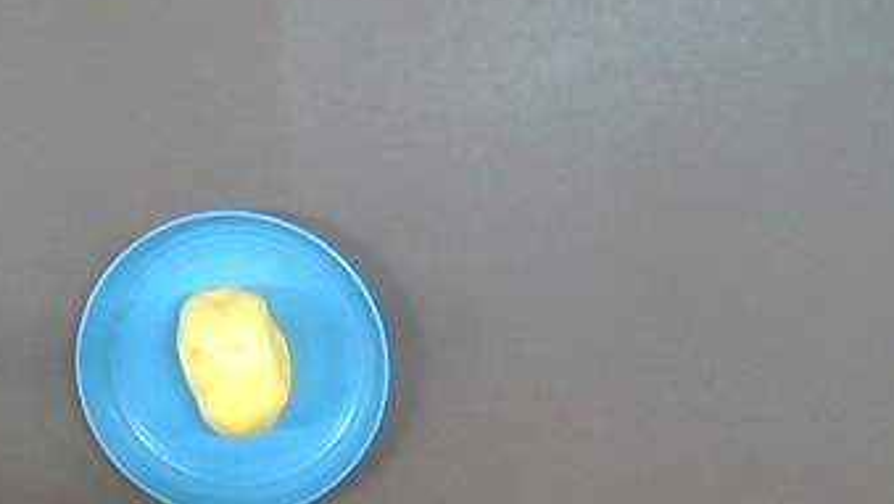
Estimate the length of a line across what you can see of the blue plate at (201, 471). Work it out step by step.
True size ≈ 19.5 cm
Opposite edges: (77, 365), (388, 365)
Apparent size = 388 - 77 = 311 px
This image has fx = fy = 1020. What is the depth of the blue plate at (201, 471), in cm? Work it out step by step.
Depth = focal length * true size / apparent size = 1020 * 19.5 / 311 = 64.0 cm
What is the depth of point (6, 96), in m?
0.633
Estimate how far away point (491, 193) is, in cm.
62.9
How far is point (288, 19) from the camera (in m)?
0.616
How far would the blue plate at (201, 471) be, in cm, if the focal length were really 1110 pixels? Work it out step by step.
Depth = focal length * true size / apparent size = 1110 * 19.5 / 311 = 69.6 cm
